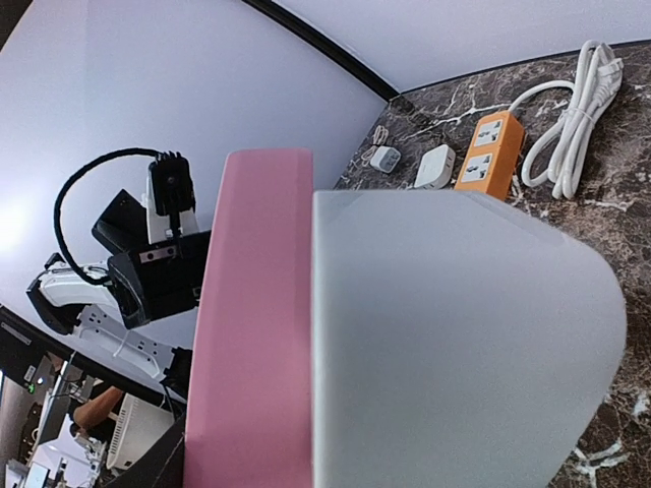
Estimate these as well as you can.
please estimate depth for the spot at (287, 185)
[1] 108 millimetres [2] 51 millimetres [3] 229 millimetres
1
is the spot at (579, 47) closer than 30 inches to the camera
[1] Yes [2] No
1
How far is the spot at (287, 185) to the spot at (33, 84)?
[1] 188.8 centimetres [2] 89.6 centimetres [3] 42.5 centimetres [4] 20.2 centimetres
2
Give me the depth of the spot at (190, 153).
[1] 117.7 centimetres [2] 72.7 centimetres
2
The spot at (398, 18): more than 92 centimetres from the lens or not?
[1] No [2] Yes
1
